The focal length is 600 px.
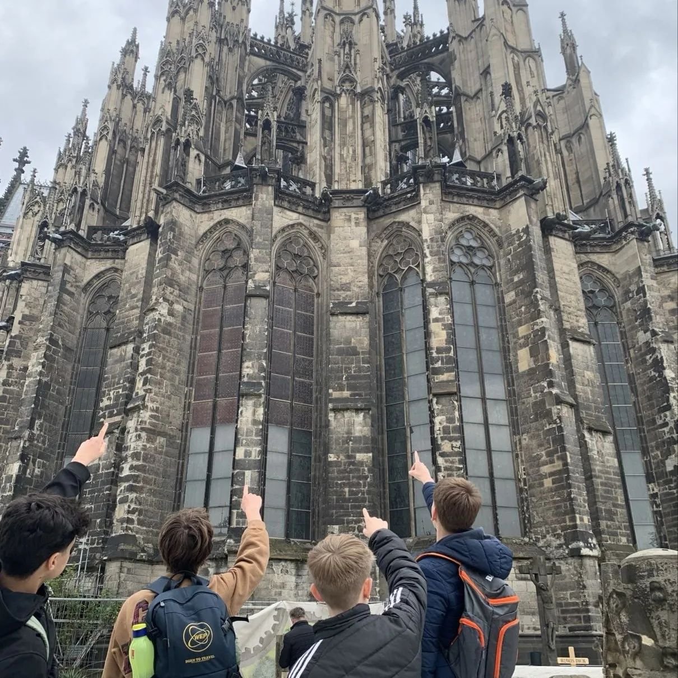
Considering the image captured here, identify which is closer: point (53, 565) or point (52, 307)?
point (53, 565)

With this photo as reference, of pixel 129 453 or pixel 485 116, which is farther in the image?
pixel 485 116

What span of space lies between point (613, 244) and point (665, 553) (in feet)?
64.3

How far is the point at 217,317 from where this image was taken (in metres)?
17.8

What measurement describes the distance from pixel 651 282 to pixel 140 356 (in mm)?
16257

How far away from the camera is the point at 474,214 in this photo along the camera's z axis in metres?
18.8

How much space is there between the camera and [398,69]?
26875 millimetres

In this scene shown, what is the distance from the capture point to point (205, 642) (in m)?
2.40

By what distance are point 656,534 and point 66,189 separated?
23.0m

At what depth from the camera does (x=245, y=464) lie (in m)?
14.4

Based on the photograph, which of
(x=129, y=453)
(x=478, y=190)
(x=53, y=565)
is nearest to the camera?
(x=53, y=565)

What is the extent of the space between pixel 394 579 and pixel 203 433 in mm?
14429

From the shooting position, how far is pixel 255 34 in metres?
28.5

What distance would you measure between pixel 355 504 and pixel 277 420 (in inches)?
127

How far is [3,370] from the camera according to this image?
19828 mm

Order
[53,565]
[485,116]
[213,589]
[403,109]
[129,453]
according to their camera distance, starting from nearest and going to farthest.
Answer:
[53,565], [213,589], [129,453], [485,116], [403,109]

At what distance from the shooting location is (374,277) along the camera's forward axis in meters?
18.7

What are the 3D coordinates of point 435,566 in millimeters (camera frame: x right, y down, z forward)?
(444, 1049, 2756)

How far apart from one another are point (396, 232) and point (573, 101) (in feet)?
40.0

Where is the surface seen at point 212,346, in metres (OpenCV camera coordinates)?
(-3.69, 0.22, 17.44)

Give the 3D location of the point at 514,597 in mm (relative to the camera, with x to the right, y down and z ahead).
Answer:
(826, 1216, 2807)

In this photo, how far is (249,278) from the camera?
16828 millimetres

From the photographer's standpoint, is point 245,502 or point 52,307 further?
point 52,307
